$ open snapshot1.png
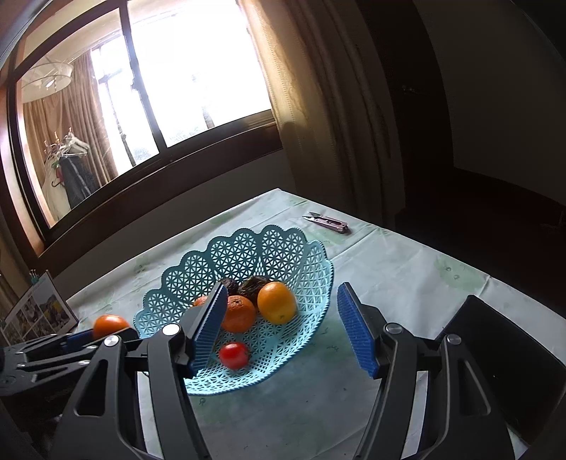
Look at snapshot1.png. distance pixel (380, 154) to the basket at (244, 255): 82 cm.
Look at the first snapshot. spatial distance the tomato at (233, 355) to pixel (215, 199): 71 cm.
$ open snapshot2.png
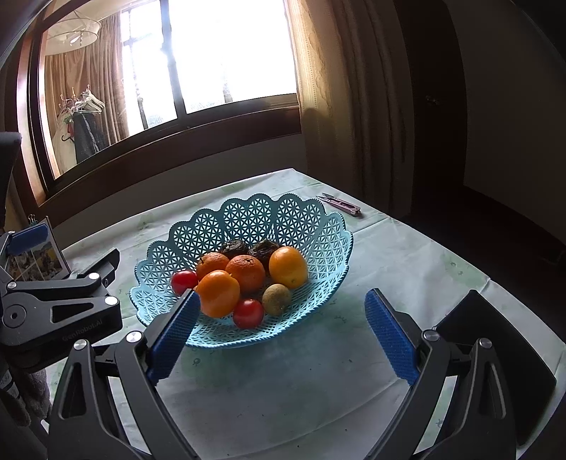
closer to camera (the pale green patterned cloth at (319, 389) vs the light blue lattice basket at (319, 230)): The pale green patterned cloth.
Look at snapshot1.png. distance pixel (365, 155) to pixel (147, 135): 85 cm.
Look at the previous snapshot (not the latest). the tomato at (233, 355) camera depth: 16 cm.
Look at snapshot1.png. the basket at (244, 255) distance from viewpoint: 27 cm.
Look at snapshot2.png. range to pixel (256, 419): 11 cm.
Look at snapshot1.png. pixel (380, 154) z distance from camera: 83 cm.
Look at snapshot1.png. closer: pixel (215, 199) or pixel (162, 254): Pixel (162, 254).
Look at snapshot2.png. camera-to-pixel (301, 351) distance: 15 cm.
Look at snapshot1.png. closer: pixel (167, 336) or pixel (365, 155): Pixel (167, 336).
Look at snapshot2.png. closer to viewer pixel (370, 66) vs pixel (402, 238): Pixel (402, 238).
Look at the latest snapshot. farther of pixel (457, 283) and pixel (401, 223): Pixel (401, 223).
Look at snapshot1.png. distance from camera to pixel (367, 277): 21 cm.
